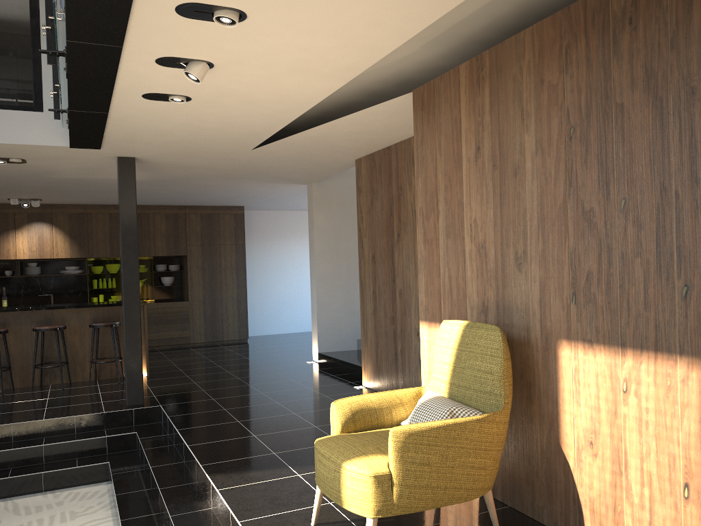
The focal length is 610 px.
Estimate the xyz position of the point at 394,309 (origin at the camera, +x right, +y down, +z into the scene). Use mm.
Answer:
(468, 402, 6439)

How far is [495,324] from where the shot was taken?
361cm

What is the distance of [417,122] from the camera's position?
171 inches

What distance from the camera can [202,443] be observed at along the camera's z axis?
506 centimetres

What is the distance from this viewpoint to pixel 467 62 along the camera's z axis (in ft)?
12.4

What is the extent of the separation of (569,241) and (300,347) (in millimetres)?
8241

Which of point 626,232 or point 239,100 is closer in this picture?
point 626,232

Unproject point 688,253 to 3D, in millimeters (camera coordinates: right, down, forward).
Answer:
(1373, -74, 2467)

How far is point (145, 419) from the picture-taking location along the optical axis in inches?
255

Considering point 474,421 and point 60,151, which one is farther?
point 60,151

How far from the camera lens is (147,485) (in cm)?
514

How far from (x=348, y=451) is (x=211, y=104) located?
286 centimetres

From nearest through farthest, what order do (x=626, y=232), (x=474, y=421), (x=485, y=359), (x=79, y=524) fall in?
(x=626, y=232) → (x=474, y=421) → (x=485, y=359) → (x=79, y=524)

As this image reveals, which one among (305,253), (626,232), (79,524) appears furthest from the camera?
(305,253)

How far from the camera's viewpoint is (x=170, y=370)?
8818 mm

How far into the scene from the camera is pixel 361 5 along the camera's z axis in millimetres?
2926

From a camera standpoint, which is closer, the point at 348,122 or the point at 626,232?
the point at 626,232

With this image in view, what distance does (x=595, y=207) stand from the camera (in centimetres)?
290

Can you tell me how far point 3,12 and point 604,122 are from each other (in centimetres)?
2895

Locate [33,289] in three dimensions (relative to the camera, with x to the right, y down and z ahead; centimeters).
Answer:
(-585, 33, 1122)

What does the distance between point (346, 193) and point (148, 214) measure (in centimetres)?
426

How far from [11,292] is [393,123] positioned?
29.0 ft

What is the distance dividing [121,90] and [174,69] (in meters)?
0.61
